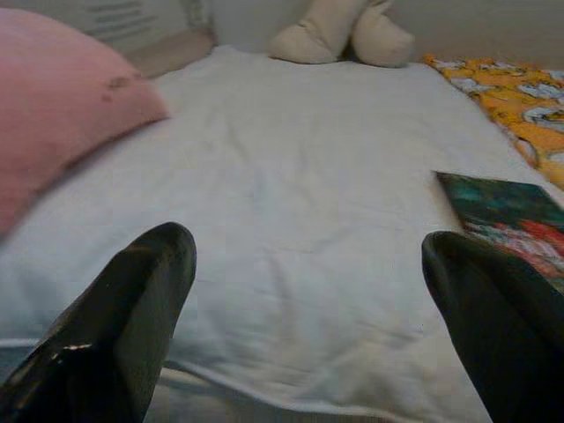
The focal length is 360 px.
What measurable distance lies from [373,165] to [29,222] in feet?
1.470

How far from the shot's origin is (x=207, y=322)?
328mm

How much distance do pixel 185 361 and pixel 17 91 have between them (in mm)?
341

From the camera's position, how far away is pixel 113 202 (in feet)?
1.378

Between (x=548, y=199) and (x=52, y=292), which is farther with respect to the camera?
(x=548, y=199)

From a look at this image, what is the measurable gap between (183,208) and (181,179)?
0.226 feet

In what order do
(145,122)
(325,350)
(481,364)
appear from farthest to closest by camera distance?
(145,122), (325,350), (481,364)

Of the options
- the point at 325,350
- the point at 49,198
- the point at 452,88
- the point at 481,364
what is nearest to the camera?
the point at 481,364

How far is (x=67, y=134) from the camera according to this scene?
0.425 meters

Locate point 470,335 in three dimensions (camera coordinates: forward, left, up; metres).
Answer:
(0.079, -0.042, -0.029)

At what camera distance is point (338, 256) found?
366mm

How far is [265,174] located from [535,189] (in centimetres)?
36.7

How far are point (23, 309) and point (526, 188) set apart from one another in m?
0.610

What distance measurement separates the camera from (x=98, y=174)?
0.466m

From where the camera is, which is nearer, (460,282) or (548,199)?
(460,282)

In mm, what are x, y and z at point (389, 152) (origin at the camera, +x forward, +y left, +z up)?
(584, -174, 91)

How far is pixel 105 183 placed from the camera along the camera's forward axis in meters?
0.450

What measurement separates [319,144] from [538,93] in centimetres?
72.3

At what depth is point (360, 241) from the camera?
385mm

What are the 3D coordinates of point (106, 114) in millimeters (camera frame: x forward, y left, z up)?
(490, 246, 129)

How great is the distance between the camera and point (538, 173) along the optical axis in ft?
1.758

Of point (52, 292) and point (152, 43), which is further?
point (152, 43)

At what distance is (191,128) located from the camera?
631 mm
